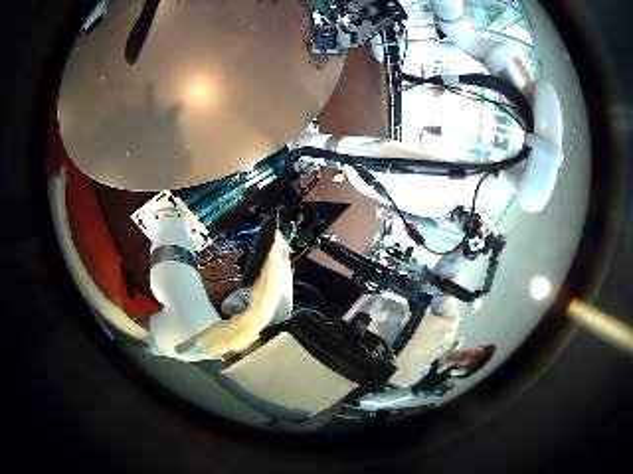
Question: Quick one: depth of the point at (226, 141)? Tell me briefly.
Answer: Seen from the camera, the point at (226, 141) lies at a depth of 260 mm.

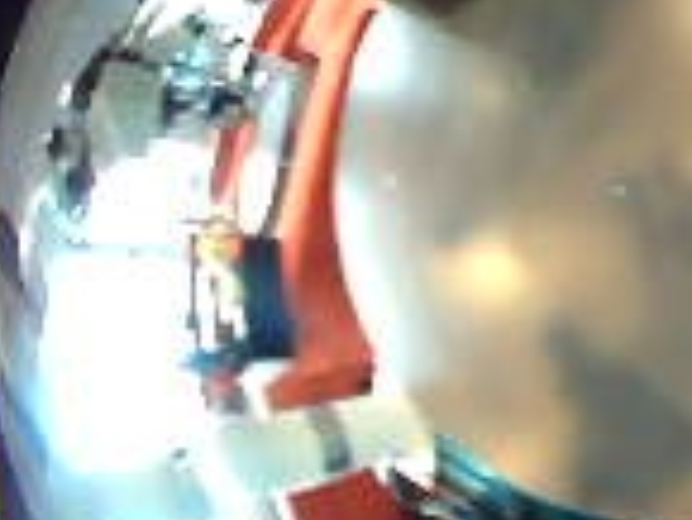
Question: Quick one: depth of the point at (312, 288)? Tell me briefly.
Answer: Seen from the camera, the point at (312, 288) lies at a depth of 1196 mm.

